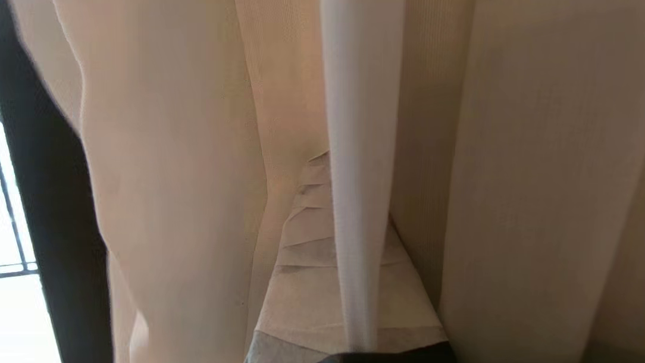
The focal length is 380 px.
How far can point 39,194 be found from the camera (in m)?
0.268

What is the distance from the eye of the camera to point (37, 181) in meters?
0.265

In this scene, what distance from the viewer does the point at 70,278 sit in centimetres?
29.6

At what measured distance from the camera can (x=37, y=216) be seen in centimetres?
27.3

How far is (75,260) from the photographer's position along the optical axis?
29.2cm

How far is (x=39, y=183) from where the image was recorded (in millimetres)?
266

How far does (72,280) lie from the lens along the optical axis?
0.297 m
